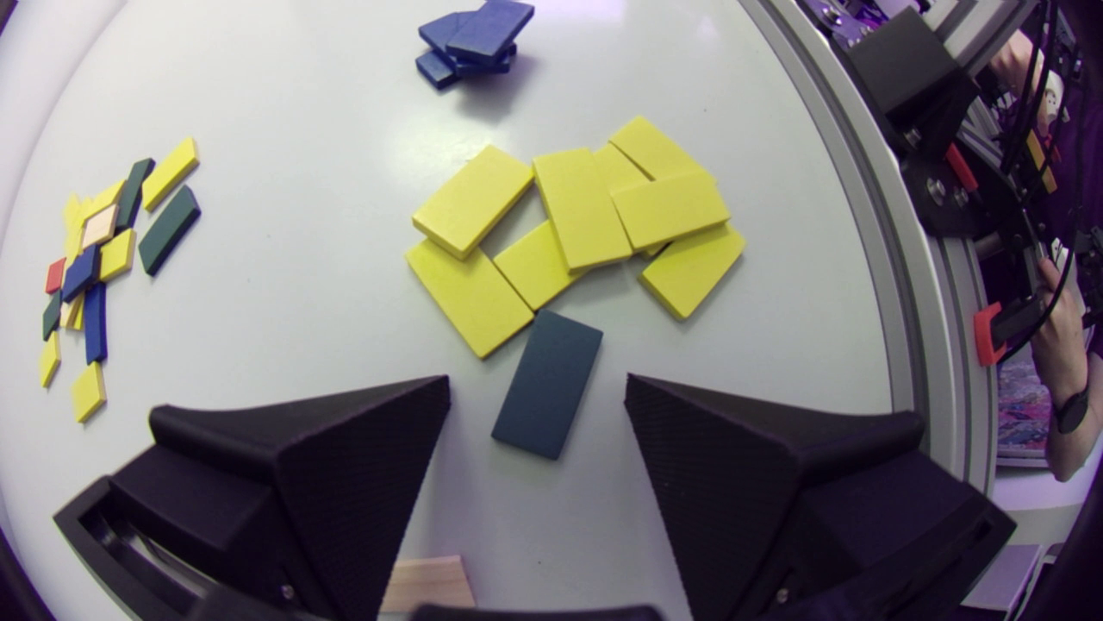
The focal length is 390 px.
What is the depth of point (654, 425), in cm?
9.8
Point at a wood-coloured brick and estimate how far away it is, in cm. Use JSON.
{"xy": [428, 585], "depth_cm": 9.2}
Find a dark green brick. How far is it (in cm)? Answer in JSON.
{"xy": [548, 384], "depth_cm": 11.4}
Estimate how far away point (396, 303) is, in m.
0.122
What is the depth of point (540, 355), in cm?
11.5
